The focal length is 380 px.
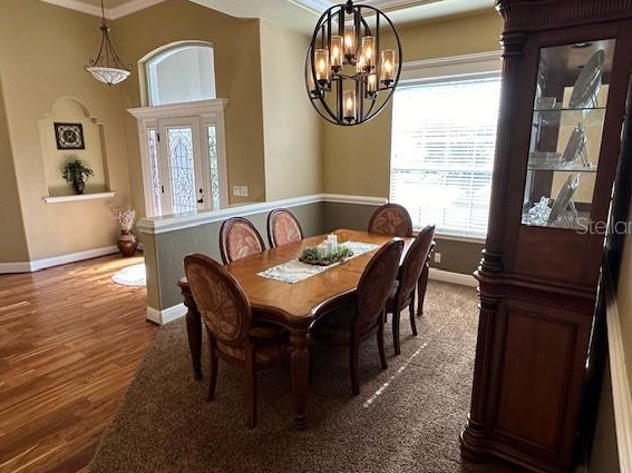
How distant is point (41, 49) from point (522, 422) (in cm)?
637

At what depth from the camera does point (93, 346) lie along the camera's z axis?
10.5 ft

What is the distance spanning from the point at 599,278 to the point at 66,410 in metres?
3.01

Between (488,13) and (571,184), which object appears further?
(488,13)

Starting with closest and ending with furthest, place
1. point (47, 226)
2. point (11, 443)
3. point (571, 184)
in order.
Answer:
point (571, 184), point (11, 443), point (47, 226)

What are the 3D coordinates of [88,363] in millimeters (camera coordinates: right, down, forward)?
(-1717, 957, 2959)

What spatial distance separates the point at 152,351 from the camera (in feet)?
10.2

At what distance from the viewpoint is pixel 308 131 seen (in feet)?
15.9

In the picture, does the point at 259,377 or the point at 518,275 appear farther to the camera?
the point at 259,377

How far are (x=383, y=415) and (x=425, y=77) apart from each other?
347cm

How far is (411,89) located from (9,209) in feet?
17.2

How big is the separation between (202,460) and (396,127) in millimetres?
3836

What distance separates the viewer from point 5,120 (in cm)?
471

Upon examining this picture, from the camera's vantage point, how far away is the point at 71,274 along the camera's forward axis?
506 cm

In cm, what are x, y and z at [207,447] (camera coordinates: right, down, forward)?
(-57, 112, 207)

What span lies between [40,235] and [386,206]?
4633 mm

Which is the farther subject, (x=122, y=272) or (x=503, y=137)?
(x=122, y=272)

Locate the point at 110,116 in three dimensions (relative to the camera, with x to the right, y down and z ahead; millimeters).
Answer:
(-3040, -1794, 5681)

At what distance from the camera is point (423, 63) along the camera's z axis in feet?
13.5

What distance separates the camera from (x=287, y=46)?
4.35m

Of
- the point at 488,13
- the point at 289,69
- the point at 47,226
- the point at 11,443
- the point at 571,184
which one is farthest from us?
the point at 47,226

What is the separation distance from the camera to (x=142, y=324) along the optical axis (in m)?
3.57

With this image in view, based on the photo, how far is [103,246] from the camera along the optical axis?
594 centimetres
